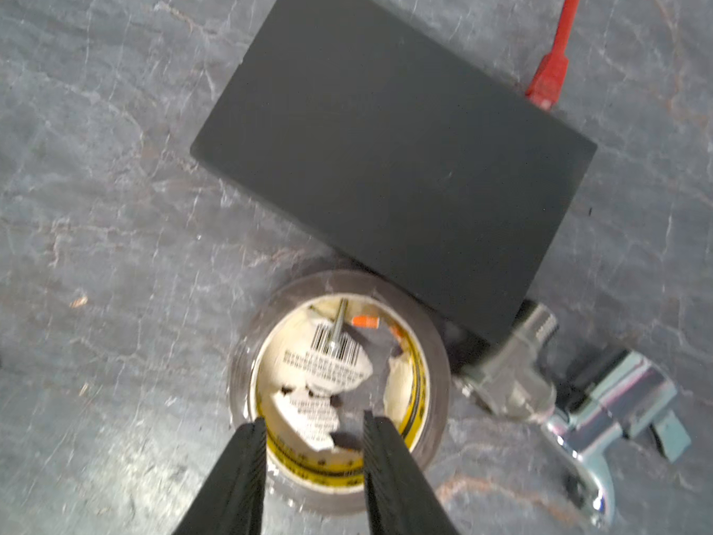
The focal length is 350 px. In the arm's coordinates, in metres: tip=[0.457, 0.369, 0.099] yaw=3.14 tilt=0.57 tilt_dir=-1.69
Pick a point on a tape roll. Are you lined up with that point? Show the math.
Tape roll: at (286, 375)
Where the gripper would land: (306, 379)
Gap right in the image ~ -0.010 m
Gap up in the image ~ 0.001 m
Image right, in the arm's axes = (cos(yaw), sin(yaw)) = (cos(3.14), sin(3.14)) = (-1.000, 0.002)
Image up, in the arm's axes = (-sin(yaw), cos(yaw)) = (-0.002, -1.000)
Move = gap right * image right + gap up * image up = -0.010 * (-1.000, 0.002) + 0.001 * (-0.002, -1.000) = (0.010, -0.001) m
New position = tip + move = (0.457, 0.369) + (0.010, -0.001) = (0.467, 0.368) m
Distance to move = sqrt(0.010**2 + (-0.001)**2) = 0.010 m
Lined up (within 0.02 m)? 0.010 < 0.02, so yes
